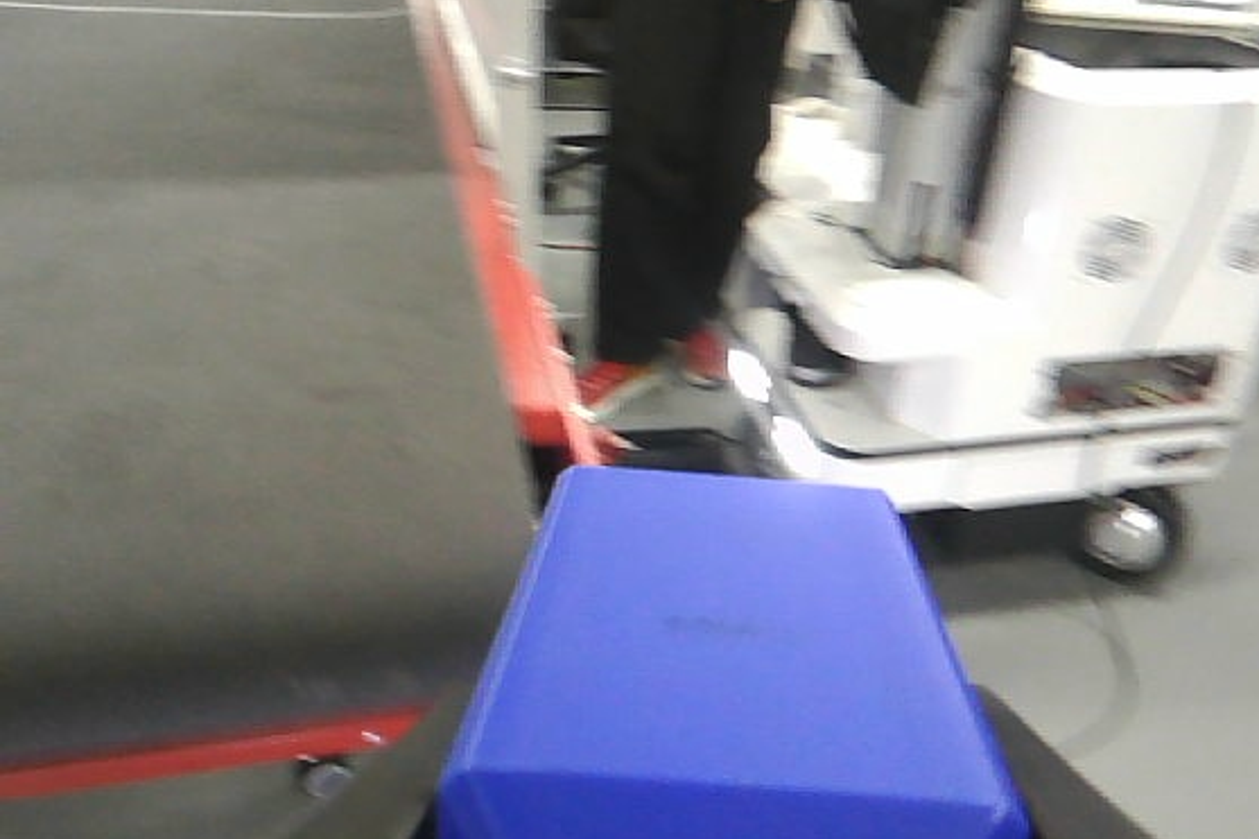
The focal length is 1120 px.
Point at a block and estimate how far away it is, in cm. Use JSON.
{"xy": [724, 731], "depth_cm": 9.0}
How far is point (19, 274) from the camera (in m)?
0.748
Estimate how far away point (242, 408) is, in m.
0.626
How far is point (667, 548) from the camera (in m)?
0.116
